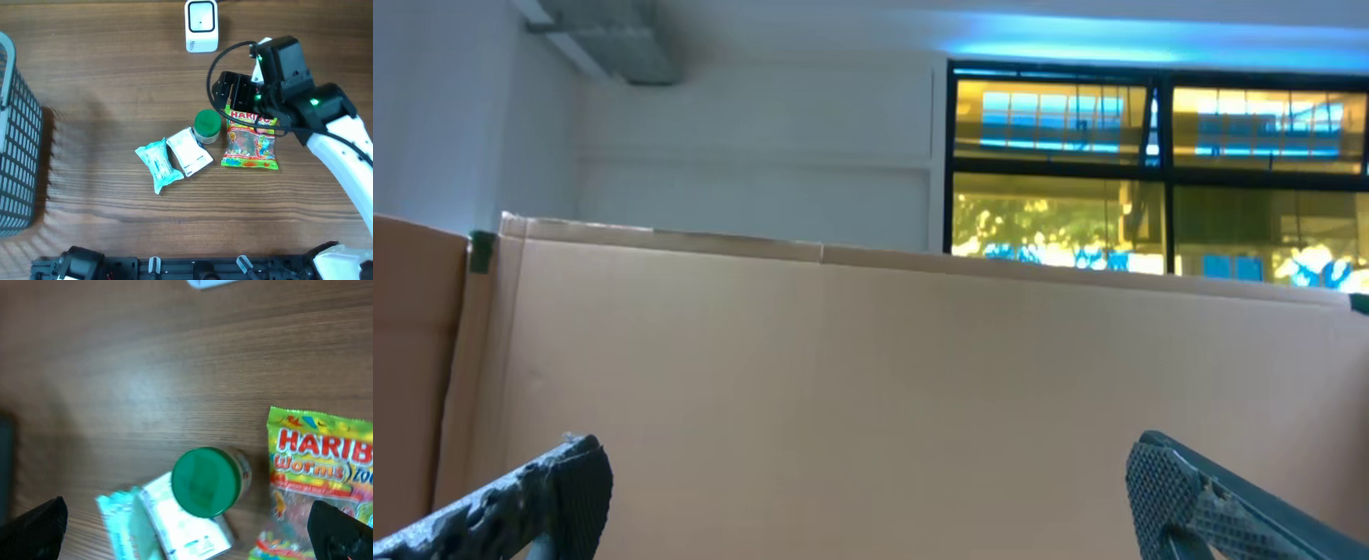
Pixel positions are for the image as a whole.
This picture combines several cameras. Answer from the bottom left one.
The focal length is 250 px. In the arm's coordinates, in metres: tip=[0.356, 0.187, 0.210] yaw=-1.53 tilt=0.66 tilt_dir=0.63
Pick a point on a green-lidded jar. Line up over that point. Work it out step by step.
Green-lidded jar: at (205, 483)
Going straight down, the gripper lands at: (260, 467)
Gap right in the picture ~ -0.040 m
Gap up in the picture ~ -0.009 m
Picture right, in the arm's axes = (cos(yaw), sin(yaw)) = (cos(-1.53), sin(-1.53)) = (0.041, -0.999)
Picture up, in the arm's axes = (-sin(yaw), cos(yaw)) = (0.999, 0.041)
Move = gap right * picture right + gap up * picture up = -0.040 * (0.041, -0.999) + (-0.009) * (0.999, 0.041) = (-0.011, 0.040) m
Target = tip + move = (0.356, 0.187) + (-0.011, 0.040) = (0.345, 0.227) m
Distance to move = sqrt((-0.011)**2 + 0.040**2) = 0.041 m
Already lined up (within 0.02 m)? 0.041 >= 0.02, so no
